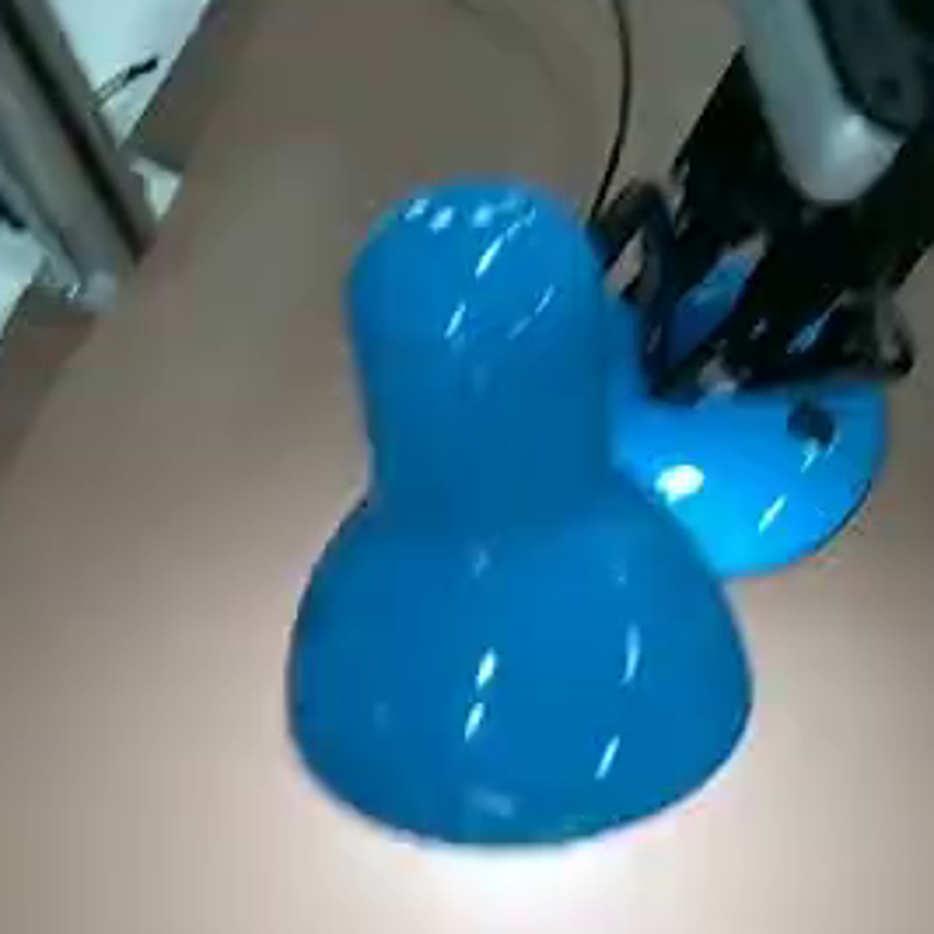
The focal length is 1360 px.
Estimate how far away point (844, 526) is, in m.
0.578
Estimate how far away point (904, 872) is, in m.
0.547
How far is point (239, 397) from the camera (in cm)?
60.1
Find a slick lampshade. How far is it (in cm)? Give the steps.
Location: (515, 596)
Opposite edges: (519, 187), (519, 844)
Size in pixels = 844 − 187 = 657 px
True size ≈ 13.5 cm
Distance from the camera = focal length × true size / size in pixels = 1360 × 13.5 / 657 = 27.9 cm
